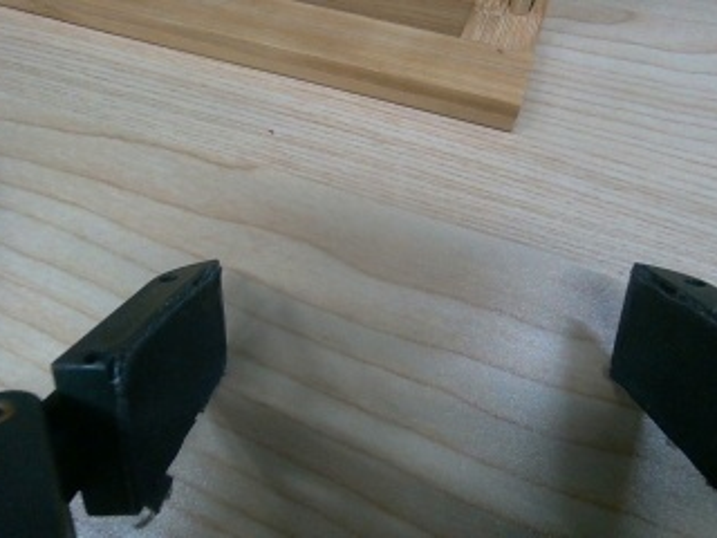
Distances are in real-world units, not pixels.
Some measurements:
### How far is it from point column 124, row 330 over to point column 312, row 391?
42 millimetres

### which is nearer, point column 184, row 308 or point column 650, row 43
point column 184, row 308

### Which is closer to where the photo was taken from, point column 90, row 66 or point column 375, row 211?
point column 375, row 211

### What's the range from the camera to point column 312, row 391?
97 millimetres

### point column 124, row 330 or point column 565, row 218 nearer to camera
point column 124, row 330

### How far is point column 90, row 66 from point column 650, row 43?
165 millimetres

